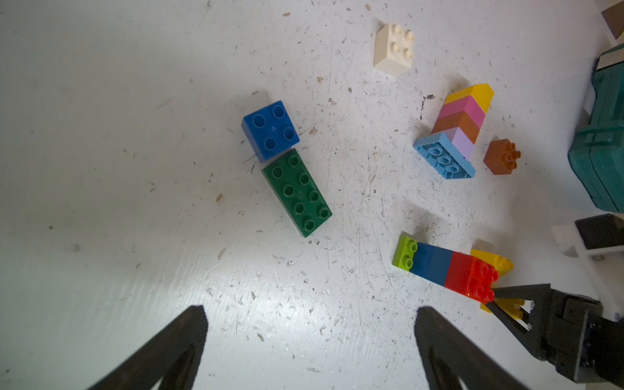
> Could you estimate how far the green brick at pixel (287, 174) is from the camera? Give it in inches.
6.8
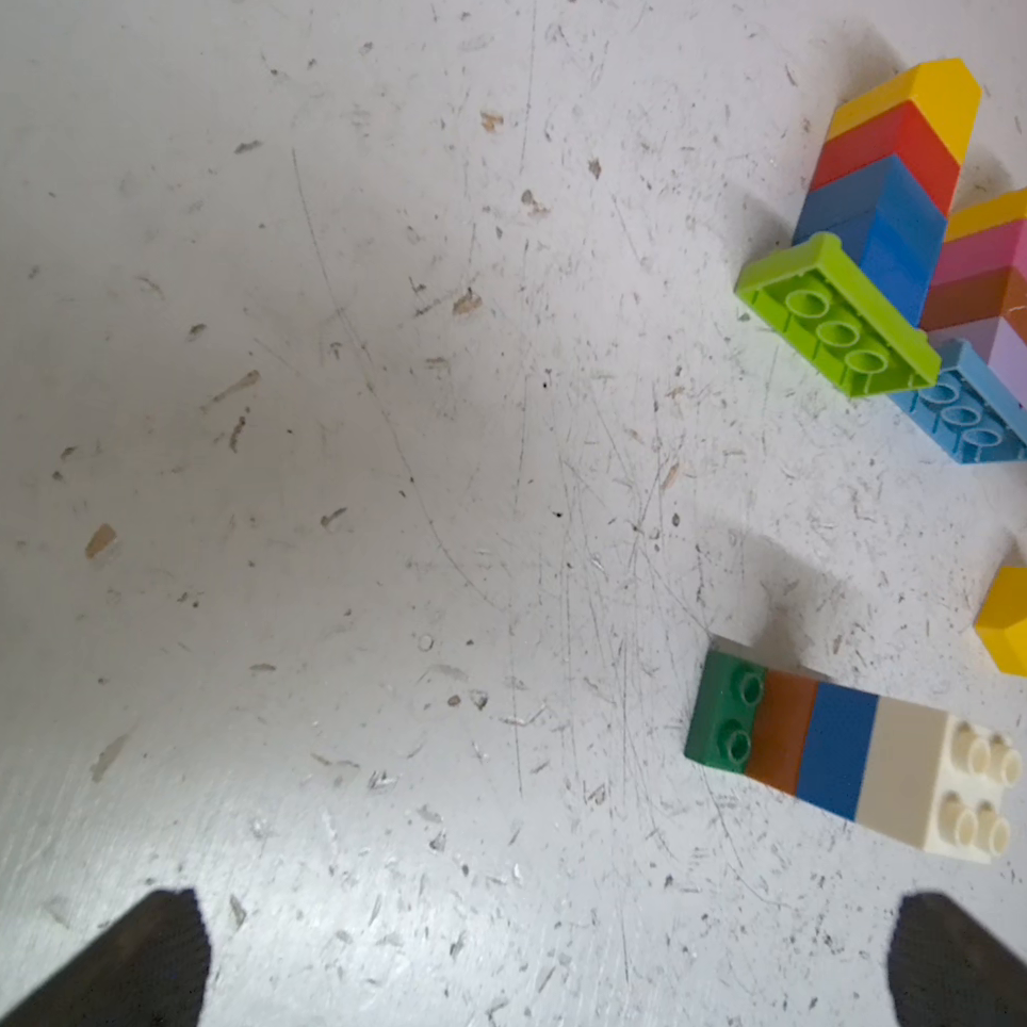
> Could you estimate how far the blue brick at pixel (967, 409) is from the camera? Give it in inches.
10.1
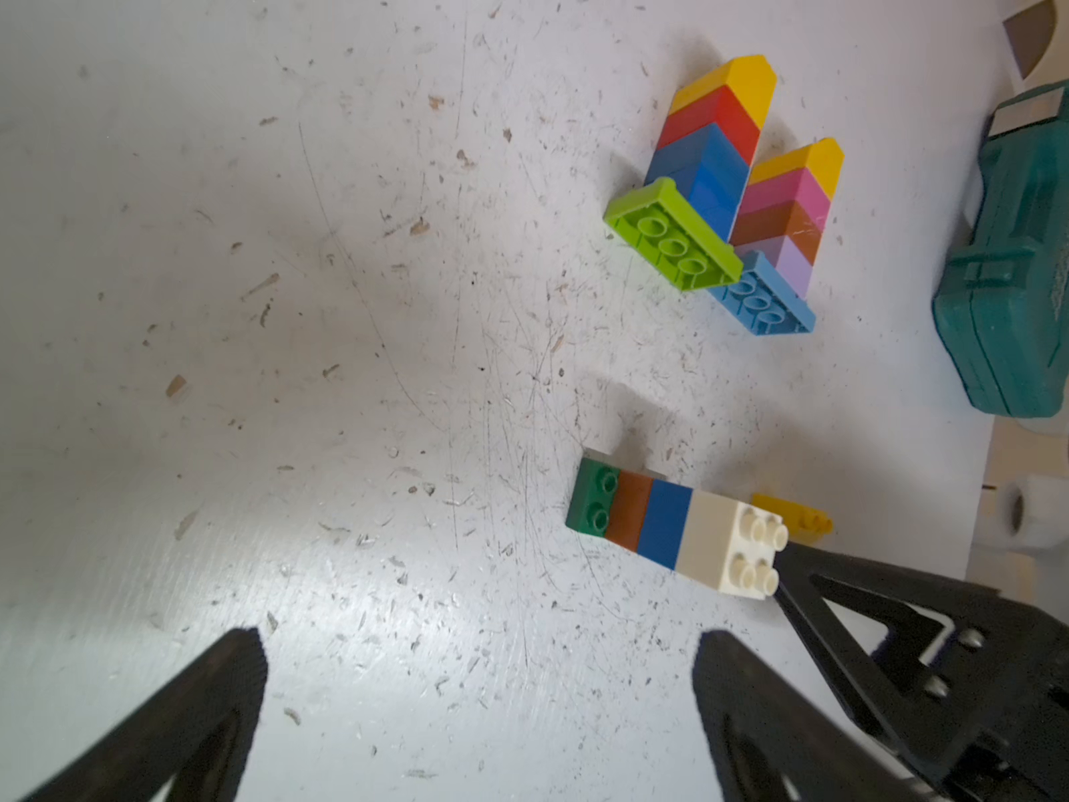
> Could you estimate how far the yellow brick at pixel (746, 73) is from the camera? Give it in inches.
8.0
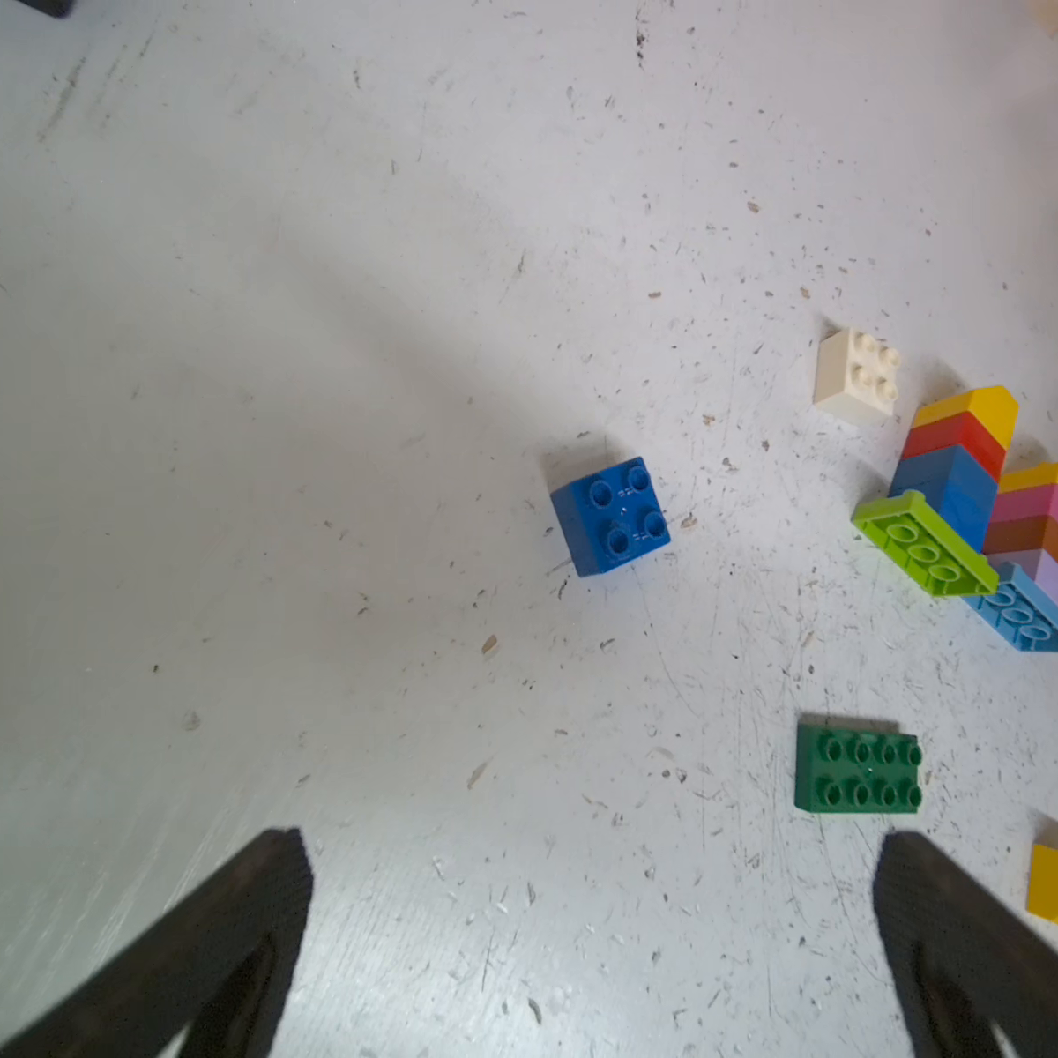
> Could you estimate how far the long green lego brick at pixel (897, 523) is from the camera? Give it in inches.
10.5
